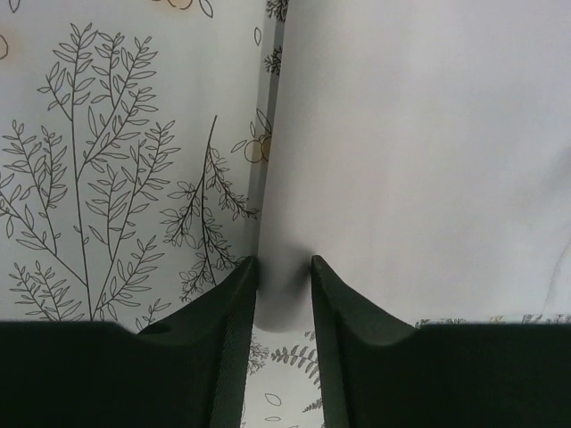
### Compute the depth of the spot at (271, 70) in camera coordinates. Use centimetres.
13.0 centimetres

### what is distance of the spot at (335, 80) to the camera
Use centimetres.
12.9 centimetres

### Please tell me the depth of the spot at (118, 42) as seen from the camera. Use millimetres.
113 millimetres

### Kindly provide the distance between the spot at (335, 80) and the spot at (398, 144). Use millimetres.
38 millimetres

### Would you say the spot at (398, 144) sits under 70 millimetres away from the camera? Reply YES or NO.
NO

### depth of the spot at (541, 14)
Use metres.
0.142 metres

